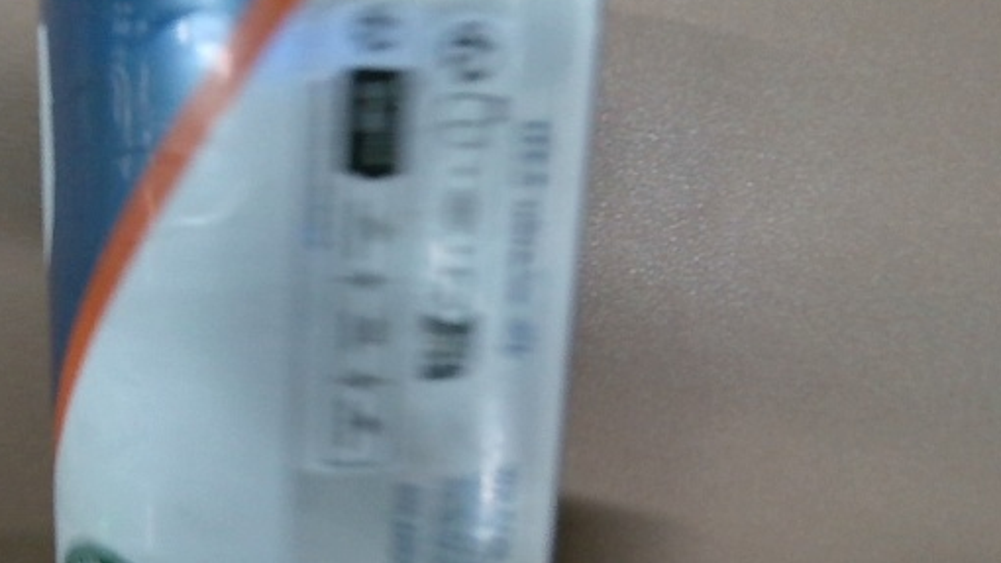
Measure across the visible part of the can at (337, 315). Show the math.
True size ≈ 6.4 cm
Opposite edges: (52, 315), (570, 315)
Size in pixels = 570 − 52 = 518 px
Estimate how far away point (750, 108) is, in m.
0.15
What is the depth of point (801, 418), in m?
0.16
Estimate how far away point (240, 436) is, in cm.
8.6
